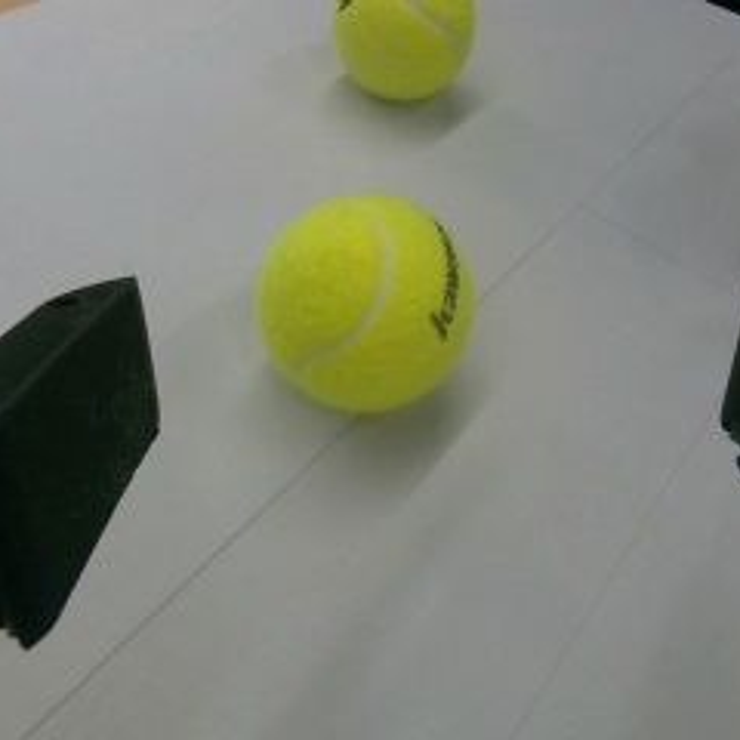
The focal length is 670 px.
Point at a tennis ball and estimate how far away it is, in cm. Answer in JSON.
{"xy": [362, 285], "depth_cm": 17.9}
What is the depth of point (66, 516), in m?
0.075
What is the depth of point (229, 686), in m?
0.169
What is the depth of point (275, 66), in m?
0.346
